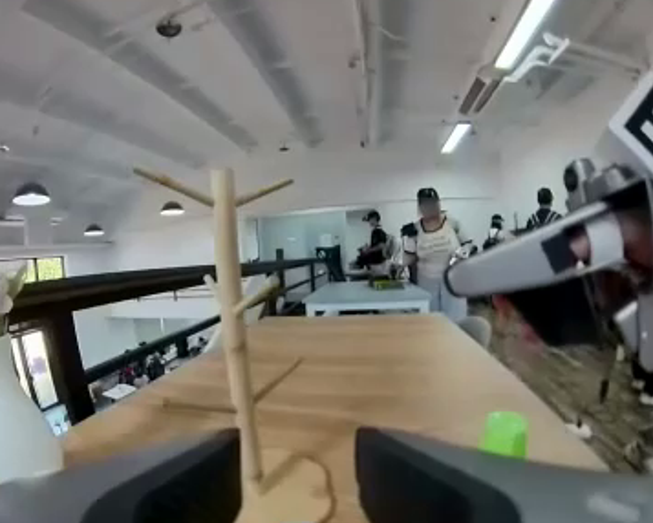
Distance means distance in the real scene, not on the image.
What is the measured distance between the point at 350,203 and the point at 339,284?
12.489 ft

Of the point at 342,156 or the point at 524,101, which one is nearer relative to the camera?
the point at 524,101

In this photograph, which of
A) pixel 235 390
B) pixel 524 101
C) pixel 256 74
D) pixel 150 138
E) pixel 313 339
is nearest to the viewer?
pixel 235 390

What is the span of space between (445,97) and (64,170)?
7378 millimetres

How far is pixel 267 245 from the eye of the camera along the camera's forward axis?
21.145 feet

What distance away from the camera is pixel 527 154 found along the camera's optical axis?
14.716 ft

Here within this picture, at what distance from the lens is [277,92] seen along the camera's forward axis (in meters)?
3.821

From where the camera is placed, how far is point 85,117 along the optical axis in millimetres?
3242

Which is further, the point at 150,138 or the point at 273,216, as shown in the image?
the point at 273,216

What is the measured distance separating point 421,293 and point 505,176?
16.930ft

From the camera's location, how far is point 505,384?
0.467 m

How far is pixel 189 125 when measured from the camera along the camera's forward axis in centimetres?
464.1

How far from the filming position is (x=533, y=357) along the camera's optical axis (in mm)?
2379

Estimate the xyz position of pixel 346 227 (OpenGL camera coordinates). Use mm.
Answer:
(460, 770, -6292)

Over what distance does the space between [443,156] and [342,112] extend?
2485mm

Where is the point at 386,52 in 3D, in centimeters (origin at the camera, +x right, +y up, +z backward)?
(81.2, 268.3, -314.7)

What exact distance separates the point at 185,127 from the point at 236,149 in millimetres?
1413

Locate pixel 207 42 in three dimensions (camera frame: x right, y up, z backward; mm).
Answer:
(-1371, 2748, -2797)

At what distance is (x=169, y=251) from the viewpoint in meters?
6.363

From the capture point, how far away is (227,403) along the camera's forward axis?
17.86 inches

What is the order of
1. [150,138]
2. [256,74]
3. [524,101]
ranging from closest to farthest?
[256,74] < [524,101] < [150,138]

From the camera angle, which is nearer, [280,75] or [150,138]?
[280,75]

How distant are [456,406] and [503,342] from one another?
3197 mm
